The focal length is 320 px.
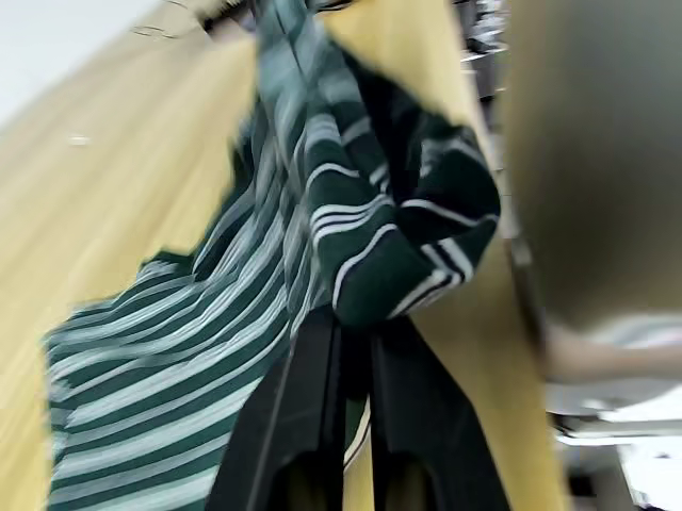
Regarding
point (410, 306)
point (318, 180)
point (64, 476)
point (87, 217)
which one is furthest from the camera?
point (87, 217)

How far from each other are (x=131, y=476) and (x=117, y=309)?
0.13 m

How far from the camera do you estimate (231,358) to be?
196mm

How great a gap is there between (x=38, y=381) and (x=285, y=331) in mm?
214

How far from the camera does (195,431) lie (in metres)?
0.17

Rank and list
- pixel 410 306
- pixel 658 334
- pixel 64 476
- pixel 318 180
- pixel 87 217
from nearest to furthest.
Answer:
pixel 410 306 < pixel 318 180 < pixel 658 334 < pixel 64 476 < pixel 87 217

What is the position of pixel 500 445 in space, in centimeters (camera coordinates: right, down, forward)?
(7.1, 7.9, 15.0)

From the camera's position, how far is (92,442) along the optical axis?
184 millimetres

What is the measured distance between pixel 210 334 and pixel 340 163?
0.16 metres

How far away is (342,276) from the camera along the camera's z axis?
74 millimetres

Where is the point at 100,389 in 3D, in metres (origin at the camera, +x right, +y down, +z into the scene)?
(-0.154, 0.071, 0.203)

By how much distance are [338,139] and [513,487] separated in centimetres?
16.0

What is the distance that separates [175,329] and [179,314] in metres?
0.01

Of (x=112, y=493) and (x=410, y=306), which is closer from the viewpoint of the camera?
(x=410, y=306)

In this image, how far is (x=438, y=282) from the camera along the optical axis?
0.07 m

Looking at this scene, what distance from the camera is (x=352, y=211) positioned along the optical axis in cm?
8.5

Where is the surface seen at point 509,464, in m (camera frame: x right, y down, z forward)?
(0.073, 0.084, 0.144)

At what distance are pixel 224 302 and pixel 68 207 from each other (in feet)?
1.10

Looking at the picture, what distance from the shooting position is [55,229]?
379 mm

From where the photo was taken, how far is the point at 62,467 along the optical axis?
18.6 centimetres

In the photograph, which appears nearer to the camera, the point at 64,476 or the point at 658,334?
the point at 658,334

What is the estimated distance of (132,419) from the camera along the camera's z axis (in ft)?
0.61

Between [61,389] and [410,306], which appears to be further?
[61,389]
